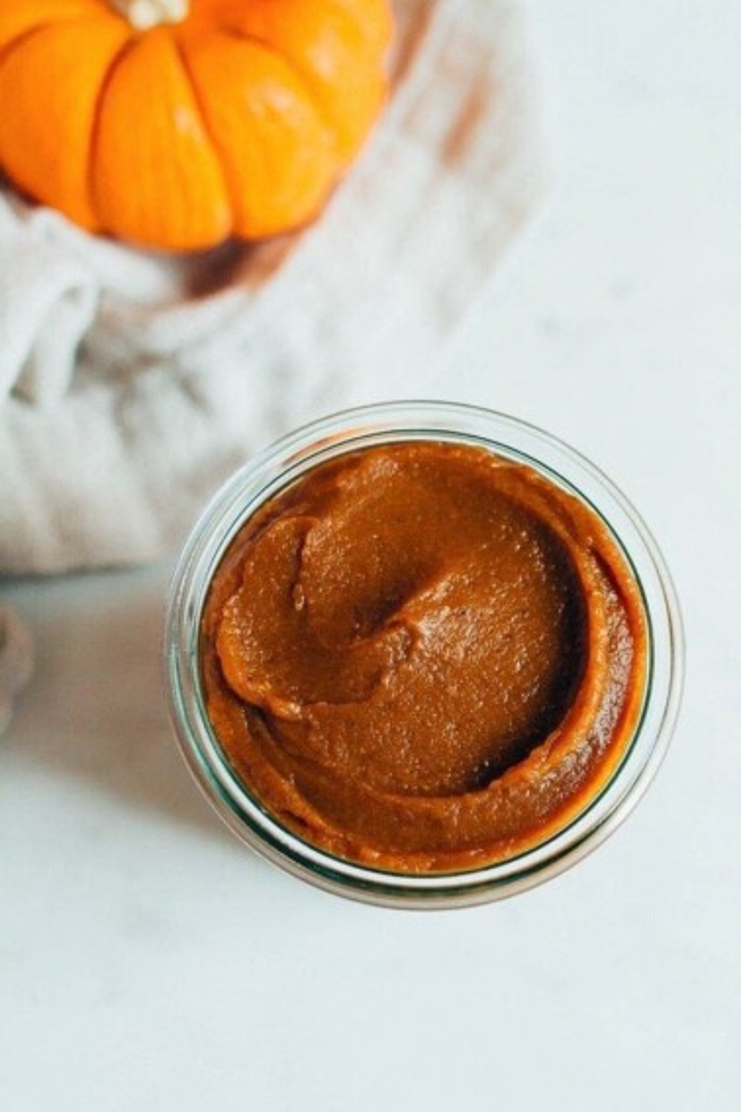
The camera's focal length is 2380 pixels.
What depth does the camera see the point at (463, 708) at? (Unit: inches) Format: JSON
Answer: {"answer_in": 17.8}
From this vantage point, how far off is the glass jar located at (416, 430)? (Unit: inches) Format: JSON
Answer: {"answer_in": 19.0}
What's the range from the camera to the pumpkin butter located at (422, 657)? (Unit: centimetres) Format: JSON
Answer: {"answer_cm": 45.0}
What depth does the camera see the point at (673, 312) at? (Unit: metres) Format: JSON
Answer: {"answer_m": 0.529}
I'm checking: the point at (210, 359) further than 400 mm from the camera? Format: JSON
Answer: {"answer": true}
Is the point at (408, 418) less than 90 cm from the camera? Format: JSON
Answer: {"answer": true}
